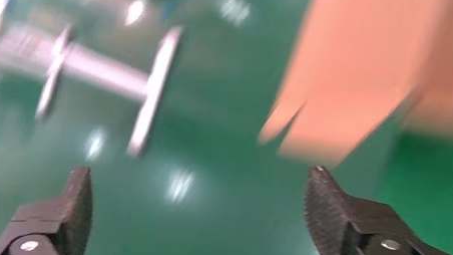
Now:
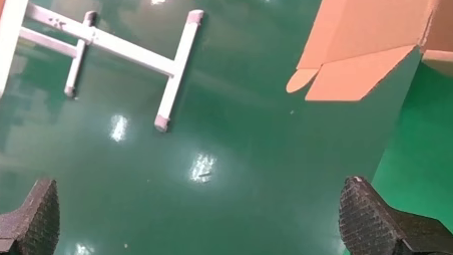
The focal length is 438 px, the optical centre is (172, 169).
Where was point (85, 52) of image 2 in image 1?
[59, 72]
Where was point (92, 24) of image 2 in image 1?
[66, 44]
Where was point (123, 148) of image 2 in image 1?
[100, 168]
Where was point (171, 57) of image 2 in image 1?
[146, 79]
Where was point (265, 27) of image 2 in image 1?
[240, 50]
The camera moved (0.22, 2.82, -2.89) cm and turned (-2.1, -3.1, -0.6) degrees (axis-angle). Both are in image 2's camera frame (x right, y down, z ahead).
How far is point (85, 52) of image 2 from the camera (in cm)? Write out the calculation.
Match in image 1: (59, 72)
Lens distortion: small
With the camera's turn undone = (59, 72) rotated by (2.1, 3.1, 0.6) degrees = (84, 55)
Shift in y = 55 − 52 = 3 px, too small to triangulate
Depth ≈ 267.6 cm
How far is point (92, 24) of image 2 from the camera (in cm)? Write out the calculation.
Match in image 1: (66, 44)
Lens distortion: small
With the camera's turn undone = (66, 44) rotated by (2.1, 3.1, 0.6) degrees = (91, 27)
Shift in y = 27 − 24 = 3 px, too small to triangulate
Depth ≈ 270.2 cm
